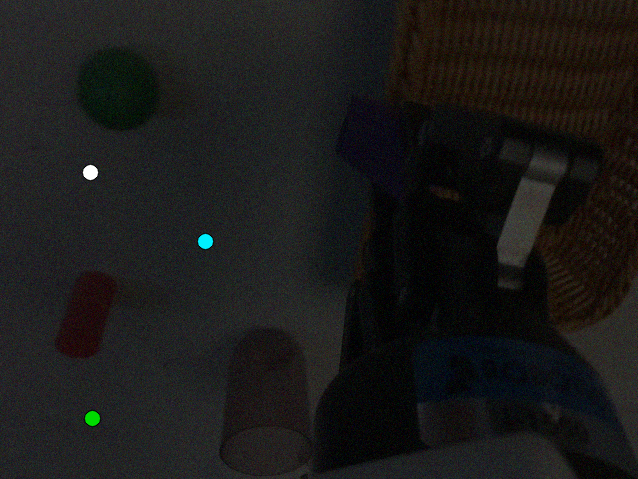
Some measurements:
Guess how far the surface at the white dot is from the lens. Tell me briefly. That's 39.7 centimetres.
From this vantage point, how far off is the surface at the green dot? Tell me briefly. It's roughly 57.4 centimetres from the lens.
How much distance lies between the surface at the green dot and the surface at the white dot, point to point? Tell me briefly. Around 28.1 centimetres, point to point.
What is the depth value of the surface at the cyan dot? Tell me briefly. It's 44.1 centimetres away.
